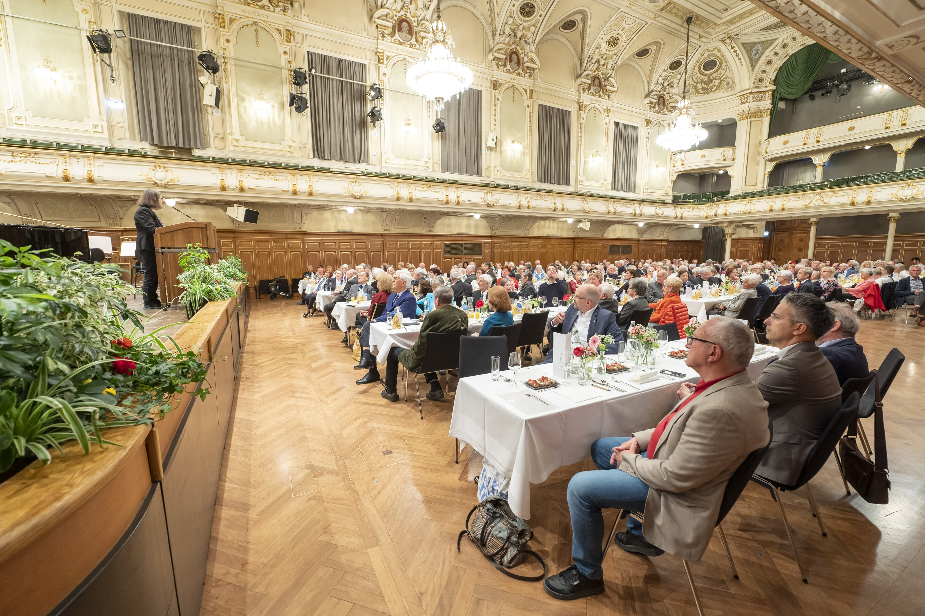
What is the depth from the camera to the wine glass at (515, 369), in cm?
275.2
